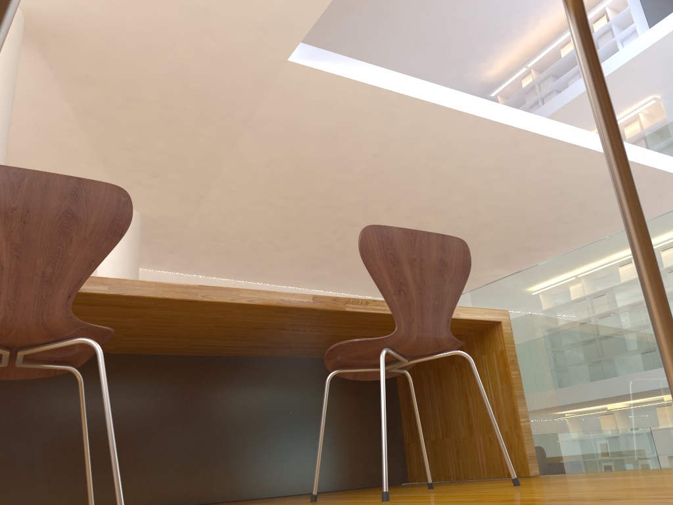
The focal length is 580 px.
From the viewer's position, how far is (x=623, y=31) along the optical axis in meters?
9.01

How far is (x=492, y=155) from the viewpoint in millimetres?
5916

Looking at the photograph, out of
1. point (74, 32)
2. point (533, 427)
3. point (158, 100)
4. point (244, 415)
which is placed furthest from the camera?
point (158, 100)

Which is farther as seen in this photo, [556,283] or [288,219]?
[288,219]

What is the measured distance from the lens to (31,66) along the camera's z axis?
434 cm

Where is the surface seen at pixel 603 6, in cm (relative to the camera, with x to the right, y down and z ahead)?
(429, -395, 939)

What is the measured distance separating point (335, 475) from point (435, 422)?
0.48 metres

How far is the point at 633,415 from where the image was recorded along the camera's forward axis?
6.19 feet

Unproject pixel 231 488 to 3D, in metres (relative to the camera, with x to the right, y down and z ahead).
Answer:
(-0.40, 0.91, 2.23)

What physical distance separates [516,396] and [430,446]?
550 millimetres

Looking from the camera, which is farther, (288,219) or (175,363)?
(288,219)

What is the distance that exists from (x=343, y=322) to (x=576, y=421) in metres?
0.89

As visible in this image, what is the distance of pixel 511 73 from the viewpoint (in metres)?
11.6

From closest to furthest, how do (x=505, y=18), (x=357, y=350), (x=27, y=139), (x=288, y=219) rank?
1. (x=357, y=350)
2. (x=27, y=139)
3. (x=288, y=219)
4. (x=505, y=18)

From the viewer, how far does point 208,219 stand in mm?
6901

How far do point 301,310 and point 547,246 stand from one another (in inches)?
273

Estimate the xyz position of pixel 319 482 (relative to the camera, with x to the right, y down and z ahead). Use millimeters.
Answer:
(-72, 951, 2412)

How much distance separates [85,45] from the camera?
420 cm

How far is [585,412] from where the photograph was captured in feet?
6.63

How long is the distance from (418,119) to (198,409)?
12.4 feet

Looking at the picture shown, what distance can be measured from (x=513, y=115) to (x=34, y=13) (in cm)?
404

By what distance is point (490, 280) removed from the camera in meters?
9.30

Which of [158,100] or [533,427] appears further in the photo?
[158,100]
